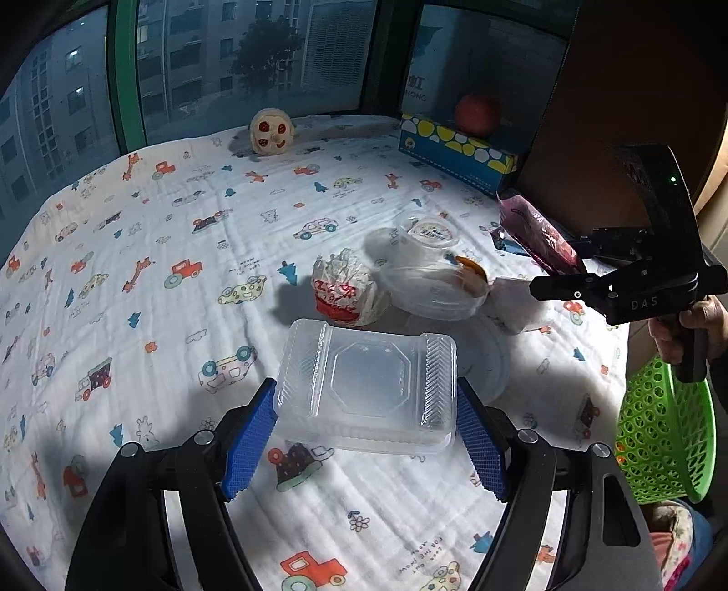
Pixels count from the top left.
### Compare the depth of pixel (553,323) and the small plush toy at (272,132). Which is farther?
The small plush toy at (272,132)

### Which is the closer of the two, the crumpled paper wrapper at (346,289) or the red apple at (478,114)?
The crumpled paper wrapper

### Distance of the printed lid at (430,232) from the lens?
29.1 cm

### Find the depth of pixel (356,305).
20.0 cm

